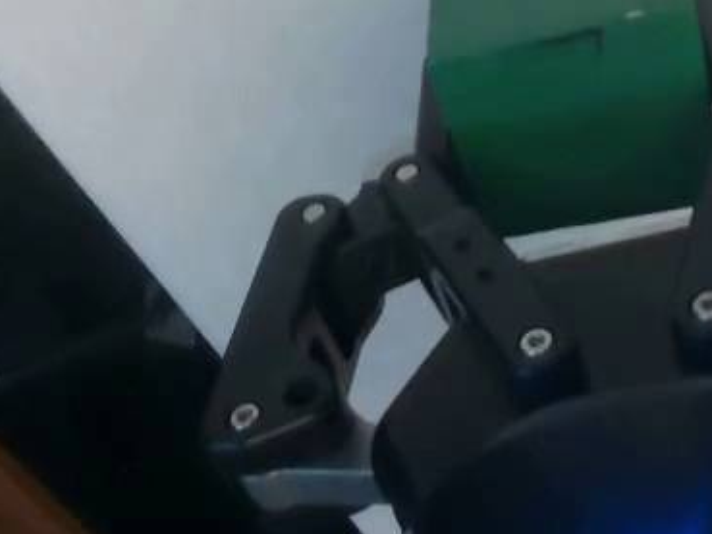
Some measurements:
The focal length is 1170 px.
For my depth test, please say which of the spot at column 105, row 419 and the spot at column 209, row 214 is the farther object. spot at column 105, row 419
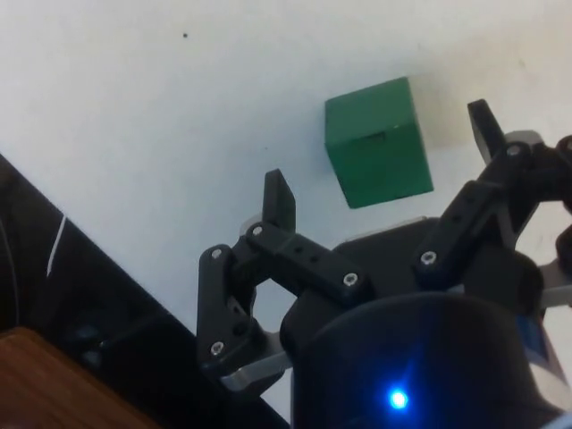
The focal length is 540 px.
For my depth test, please say which of the spot at column 66, row 381 and the spot at column 433, row 43 is the farther object. spot at column 66, row 381
